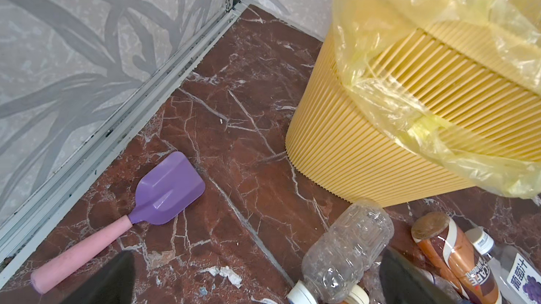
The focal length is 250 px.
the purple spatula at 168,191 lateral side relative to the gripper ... left
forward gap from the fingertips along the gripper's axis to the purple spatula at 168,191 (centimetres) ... 20.0
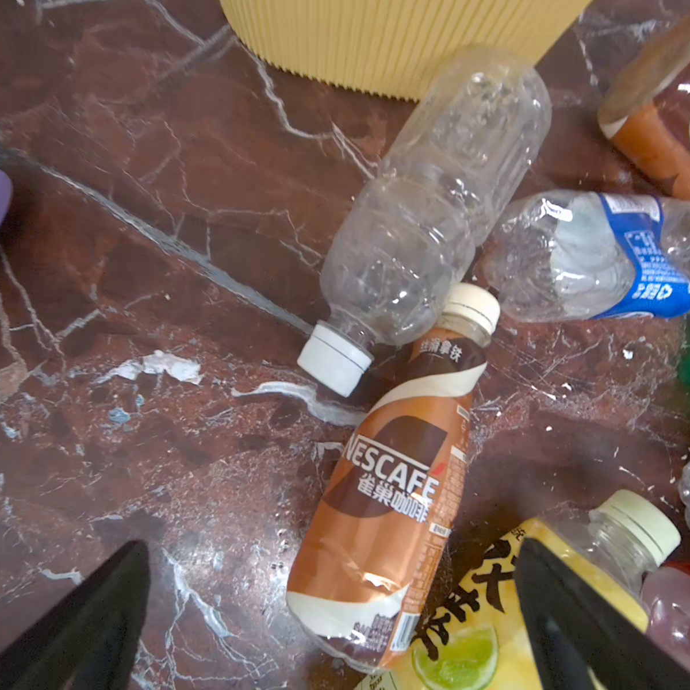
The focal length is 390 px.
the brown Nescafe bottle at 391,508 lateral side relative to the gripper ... right
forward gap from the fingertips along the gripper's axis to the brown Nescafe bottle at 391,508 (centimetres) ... 5.2
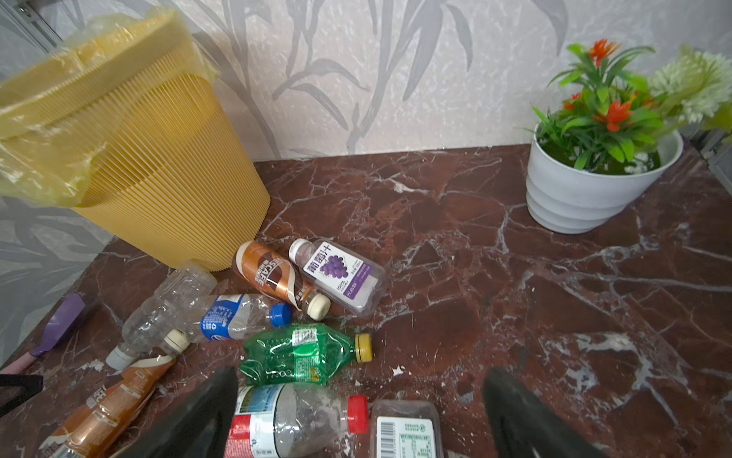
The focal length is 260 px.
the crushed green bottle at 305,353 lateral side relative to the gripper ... left
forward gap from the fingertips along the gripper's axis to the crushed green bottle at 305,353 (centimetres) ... 15.5
